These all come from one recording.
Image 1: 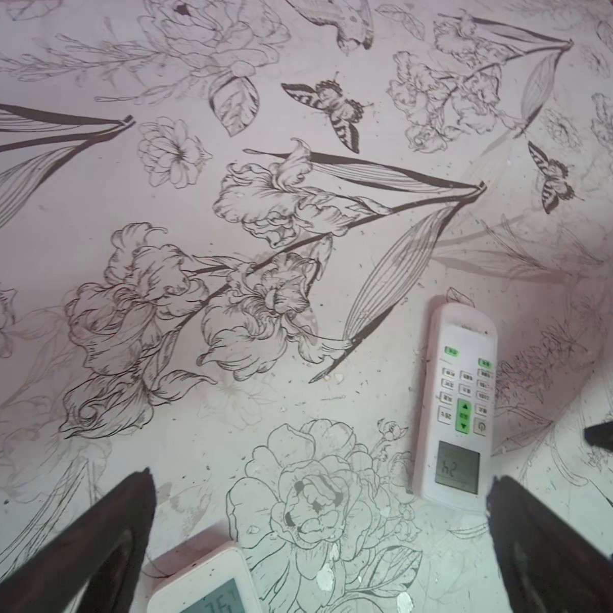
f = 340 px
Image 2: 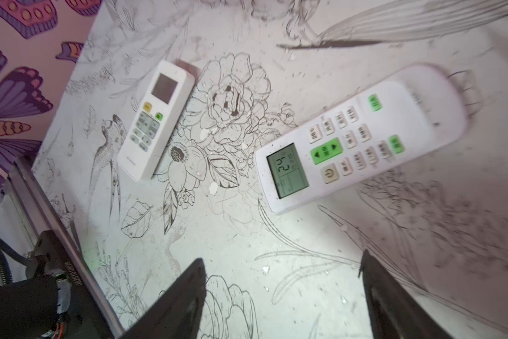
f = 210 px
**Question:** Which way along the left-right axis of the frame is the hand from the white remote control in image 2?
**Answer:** left

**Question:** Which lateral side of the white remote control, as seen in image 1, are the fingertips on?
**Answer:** left

